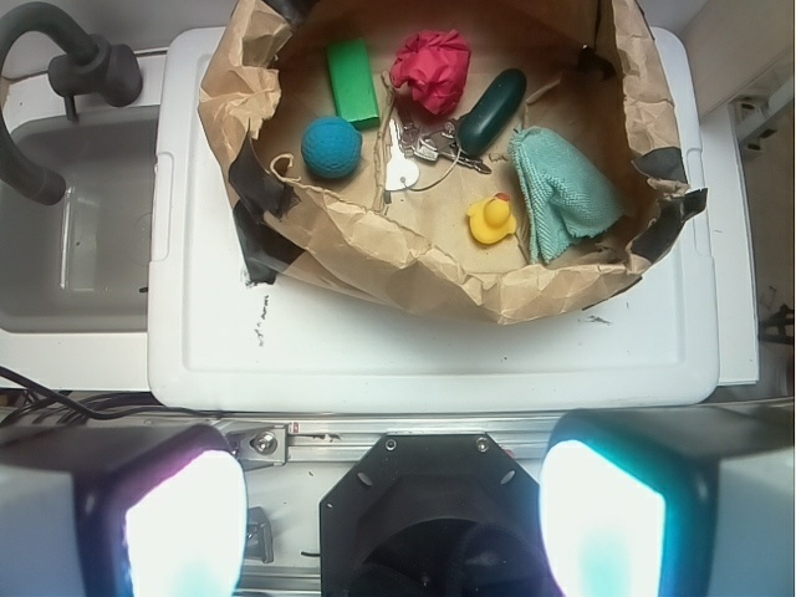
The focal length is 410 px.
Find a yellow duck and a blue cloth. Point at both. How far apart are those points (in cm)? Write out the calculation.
Yellow duck: at (494, 220), depth ≈ 28.2 cm
Blue cloth: at (562, 192), depth ≈ 26.6 cm
Gap in the image plane ≈ 4.4 cm
Depth gap = 28.2 - 26.6 = 1.6 cm
Straight-line distance = √(gap in the image plane² + depth gap²) = √(4.4² + 1.6²) = 4.7 cm
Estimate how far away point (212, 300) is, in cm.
29.2
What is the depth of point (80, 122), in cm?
30.8
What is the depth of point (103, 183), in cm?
30.6
